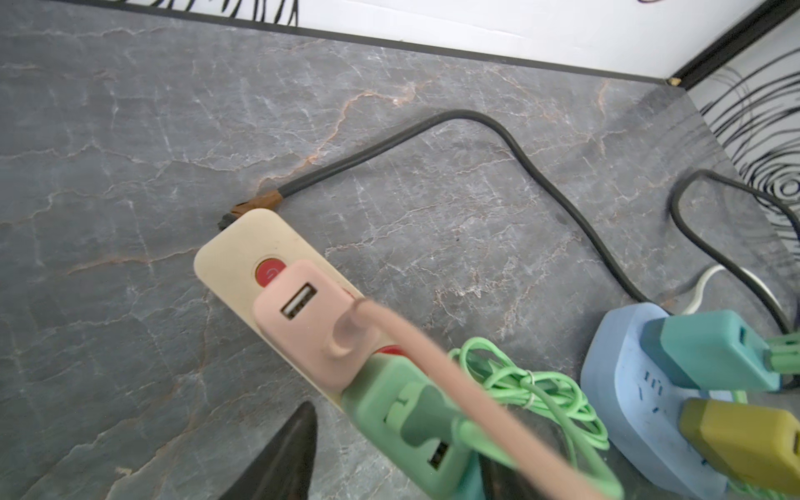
Sweeping upward from the bottom border of the picture, would the power strip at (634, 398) be reached after the pink plug?
no
Which side edge of the image does the green adapter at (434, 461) fail to be nearer to than the power strip, right or left?
right
Facing the camera, which way do I nudge the pink plug so it gets nearer the teal charger, my left or right?
left
Would the teal charger need a longer hook than the pink plug to pull it in to the camera?
yes
If a portrait-mode effect kept the foreground crisp and blurred the background, which of the pink plug or the power strip would end up sharper?
the pink plug
Which border of the image, right or left, is farther from the power strip?
left
